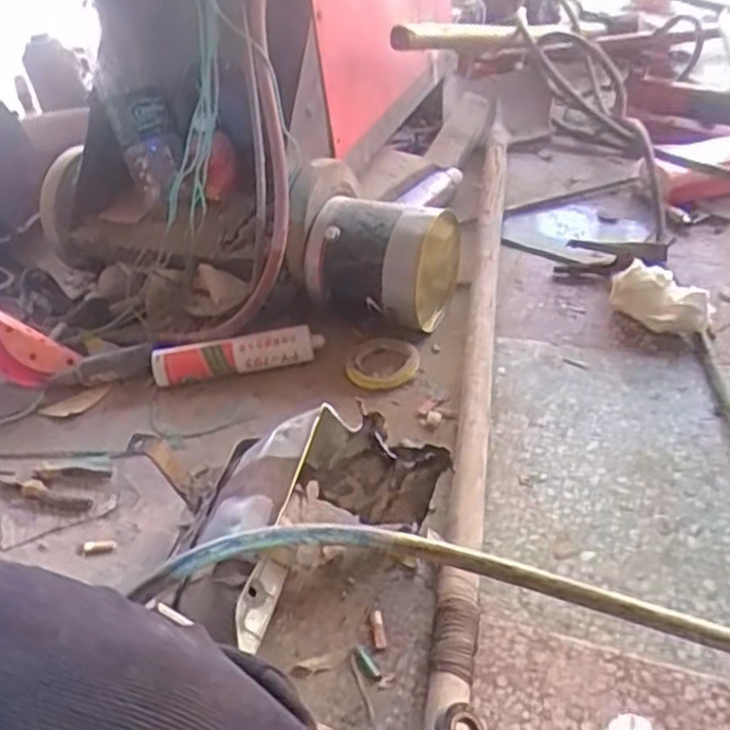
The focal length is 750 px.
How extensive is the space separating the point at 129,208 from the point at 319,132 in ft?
1.016

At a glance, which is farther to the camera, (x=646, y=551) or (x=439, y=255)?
(x=439, y=255)

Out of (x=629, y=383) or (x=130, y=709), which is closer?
(x=130, y=709)

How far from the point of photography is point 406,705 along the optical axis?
2.010 feet

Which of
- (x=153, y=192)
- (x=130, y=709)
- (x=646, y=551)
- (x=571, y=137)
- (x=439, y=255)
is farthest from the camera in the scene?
(x=571, y=137)

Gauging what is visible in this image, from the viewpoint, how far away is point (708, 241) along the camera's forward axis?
1.133 meters

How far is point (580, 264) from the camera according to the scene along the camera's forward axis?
1.086m

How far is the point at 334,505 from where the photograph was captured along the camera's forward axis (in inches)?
29.56

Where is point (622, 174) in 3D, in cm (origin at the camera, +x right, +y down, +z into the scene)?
(45.1, -33.3, 130.7)

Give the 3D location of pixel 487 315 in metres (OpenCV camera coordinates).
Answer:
(0.158, -0.064, 0.956)

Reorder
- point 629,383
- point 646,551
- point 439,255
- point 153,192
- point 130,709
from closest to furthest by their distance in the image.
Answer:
point 130,709
point 646,551
point 629,383
point 439,255
point 153,192

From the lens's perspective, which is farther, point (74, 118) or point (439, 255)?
point (74, 118)

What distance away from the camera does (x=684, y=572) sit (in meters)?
0.682

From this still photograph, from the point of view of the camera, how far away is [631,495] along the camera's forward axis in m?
0.755

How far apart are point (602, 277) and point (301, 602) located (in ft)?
2.150

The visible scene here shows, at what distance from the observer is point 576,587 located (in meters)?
0.538

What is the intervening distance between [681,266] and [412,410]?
482 millimetres

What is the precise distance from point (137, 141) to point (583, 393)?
74.7cm

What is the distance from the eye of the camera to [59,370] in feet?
3.301

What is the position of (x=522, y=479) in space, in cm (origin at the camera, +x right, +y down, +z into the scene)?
(16.6, 12.0, 78.6)

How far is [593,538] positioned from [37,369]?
0.738 metres

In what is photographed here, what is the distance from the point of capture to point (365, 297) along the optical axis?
969mm

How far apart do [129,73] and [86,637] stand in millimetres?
1021
